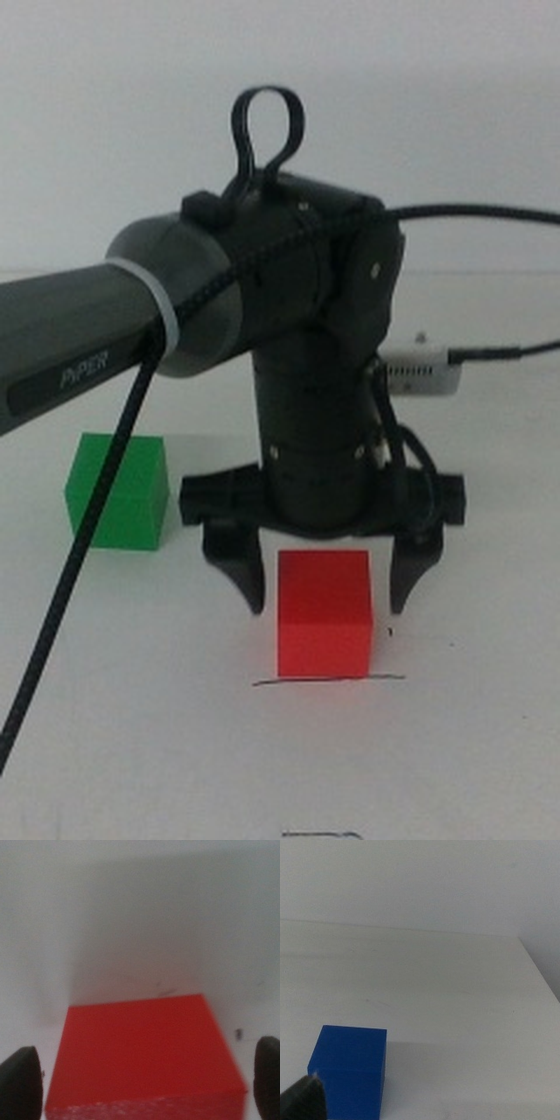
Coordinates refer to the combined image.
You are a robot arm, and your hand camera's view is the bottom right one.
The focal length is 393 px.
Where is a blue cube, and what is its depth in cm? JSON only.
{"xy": [350, 1071], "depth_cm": 26.7}
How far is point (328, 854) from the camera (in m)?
0.589
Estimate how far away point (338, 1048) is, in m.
0.287
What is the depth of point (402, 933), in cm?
63.8
